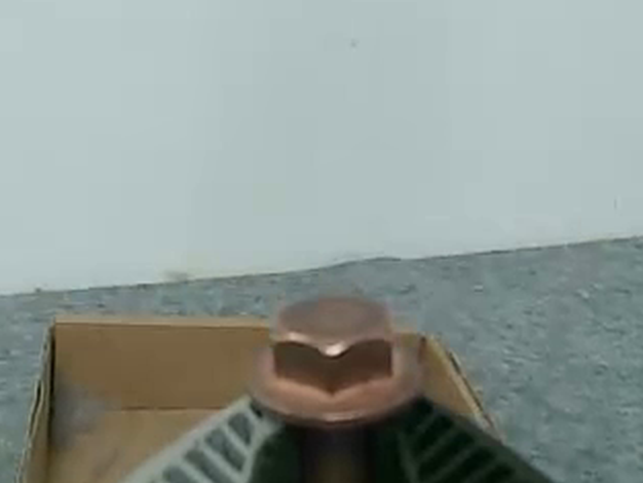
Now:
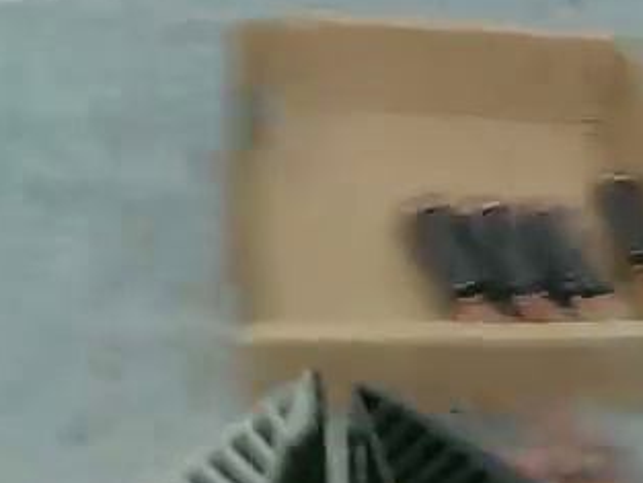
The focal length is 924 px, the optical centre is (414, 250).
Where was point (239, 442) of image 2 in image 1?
on the gripper
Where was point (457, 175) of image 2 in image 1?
out of view
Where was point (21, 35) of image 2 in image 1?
out of view
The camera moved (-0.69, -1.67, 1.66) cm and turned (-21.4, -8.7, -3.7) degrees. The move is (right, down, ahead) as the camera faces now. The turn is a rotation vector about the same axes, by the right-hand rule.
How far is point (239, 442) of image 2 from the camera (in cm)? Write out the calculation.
Same point in image 1: it moves with the camera, so can't triangulate
Depth ≈ 10.8 cm
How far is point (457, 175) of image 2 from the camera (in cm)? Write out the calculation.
Same point in image 1: out of view, so can't triangulate
Depth ≈ 34.0 cm
